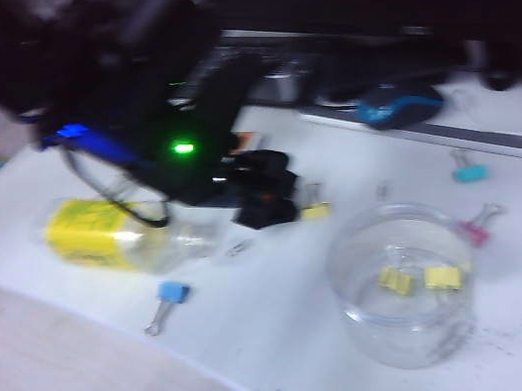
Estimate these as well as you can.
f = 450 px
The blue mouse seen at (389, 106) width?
4.2 cm.

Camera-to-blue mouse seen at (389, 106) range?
45.6 cm.

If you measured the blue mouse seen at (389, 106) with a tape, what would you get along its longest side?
9.0 cm.

